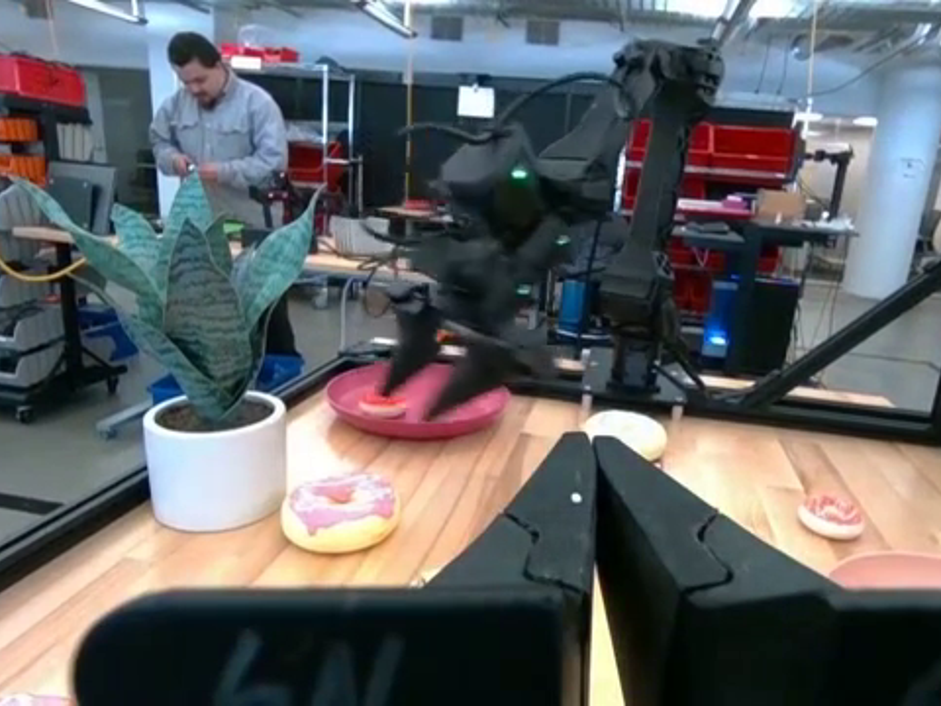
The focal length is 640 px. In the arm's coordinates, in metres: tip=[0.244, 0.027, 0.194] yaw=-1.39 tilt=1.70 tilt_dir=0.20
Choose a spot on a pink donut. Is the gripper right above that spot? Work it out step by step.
Pink donut: at (342, 510)
Going straight down, the gripper lands: below the picture
Gap right in the picture ≈ -0.131 m
Gap up in the picture ≈ 0.302 m
Picture right, in the arm's axes = (cos(yaw), sin(yaw)) = (cos(-1.39), sin(-1.39)) = (0.180, -0.984)
Picture up, in the arm's axes = (-sin(yaw), cos(yaw)) = (0.984, 0.180)
Move = gap right × picture right + gap up × picture up = -0.131 × (0.180, -0.984) + 0.302 × (0.984, 0.180) = (0.274, 0.183) m
New position = tip + move = (0.244, 0.027) + (0.274, 0.183) = (0.518, 0.210) m
Distance to move = √(0.274² + 0.183²) = 0.329 m
Lined up (within 0.02 m)? 0.329 ≥ 0.02, so no
